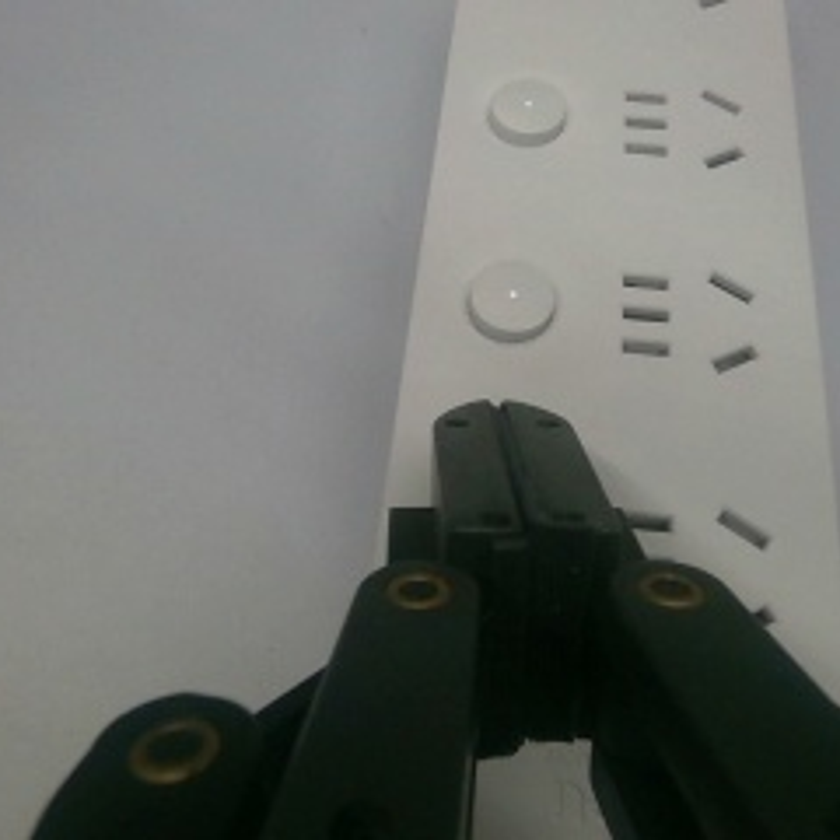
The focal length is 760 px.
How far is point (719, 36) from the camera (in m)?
0.162
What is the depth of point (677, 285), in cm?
13.6
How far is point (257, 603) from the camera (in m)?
0.142
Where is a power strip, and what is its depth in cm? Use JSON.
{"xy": [600, 229], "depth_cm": 14.2}
